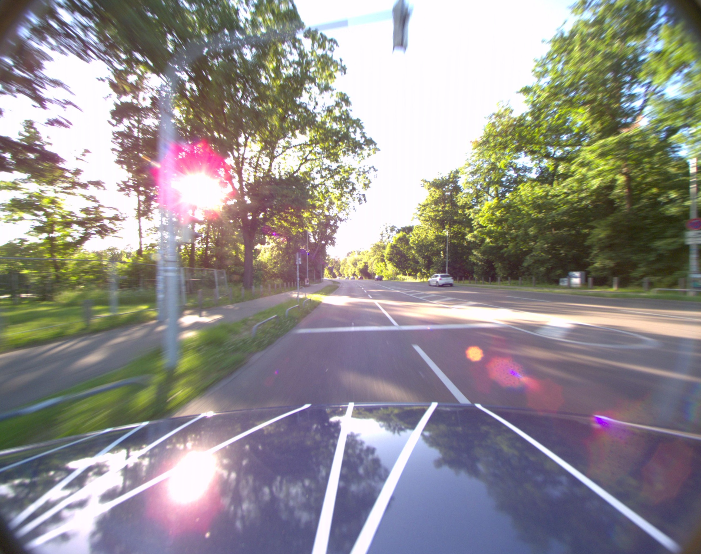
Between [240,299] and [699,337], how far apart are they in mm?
18554

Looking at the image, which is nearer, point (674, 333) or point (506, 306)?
point (674, 333)

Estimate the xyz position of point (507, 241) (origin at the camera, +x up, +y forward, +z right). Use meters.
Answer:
(4.42, 28.20, 17.82)

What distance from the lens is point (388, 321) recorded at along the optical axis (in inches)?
345

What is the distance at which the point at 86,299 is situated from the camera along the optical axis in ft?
40.5

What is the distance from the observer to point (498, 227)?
106 ft

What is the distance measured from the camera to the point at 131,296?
13.7 m

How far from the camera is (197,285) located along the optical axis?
2001 cm

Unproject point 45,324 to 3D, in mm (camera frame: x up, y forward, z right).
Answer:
(-1336, 7329, -9116)

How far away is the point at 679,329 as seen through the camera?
20.7 ft

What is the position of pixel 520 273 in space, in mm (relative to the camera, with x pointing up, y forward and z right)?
(809, 31025, 21298)

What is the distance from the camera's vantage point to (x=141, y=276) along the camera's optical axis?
18484 millimetres

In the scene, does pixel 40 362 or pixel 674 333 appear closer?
pixel 40 362

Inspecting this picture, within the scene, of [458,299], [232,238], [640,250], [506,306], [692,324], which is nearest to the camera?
[692,324]

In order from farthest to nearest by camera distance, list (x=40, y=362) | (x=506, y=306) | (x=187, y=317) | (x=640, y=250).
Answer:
(x=640, y=250) → (x=506, y=306) → (x=187, y=317) → (x=40, y=362)

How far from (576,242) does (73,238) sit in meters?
42.4

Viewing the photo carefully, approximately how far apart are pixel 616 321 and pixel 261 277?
25205 millimetres

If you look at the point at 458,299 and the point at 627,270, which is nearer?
the point at 458,299

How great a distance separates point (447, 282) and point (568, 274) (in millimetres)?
10162

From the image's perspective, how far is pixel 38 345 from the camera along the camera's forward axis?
566 cm

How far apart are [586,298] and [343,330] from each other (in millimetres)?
13316

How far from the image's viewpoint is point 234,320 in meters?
9.25

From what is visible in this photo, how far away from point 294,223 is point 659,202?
81.3ft
